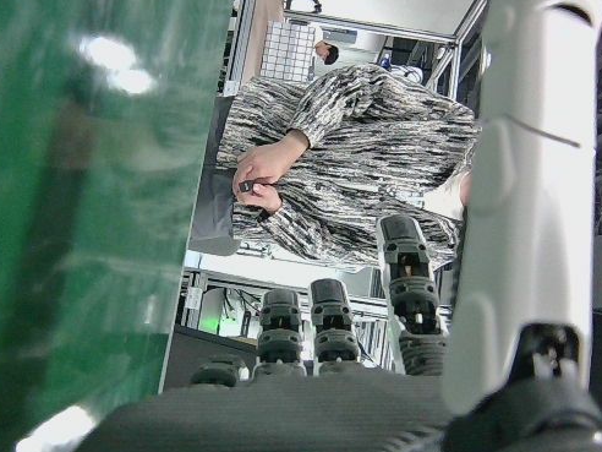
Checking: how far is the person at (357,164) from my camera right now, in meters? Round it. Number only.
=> 1.38
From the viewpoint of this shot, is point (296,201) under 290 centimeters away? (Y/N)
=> Y
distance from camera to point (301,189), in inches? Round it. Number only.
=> 54
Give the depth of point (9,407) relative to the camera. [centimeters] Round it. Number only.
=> 15
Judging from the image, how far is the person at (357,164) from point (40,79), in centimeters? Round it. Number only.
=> 125
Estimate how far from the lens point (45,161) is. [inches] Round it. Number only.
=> 6
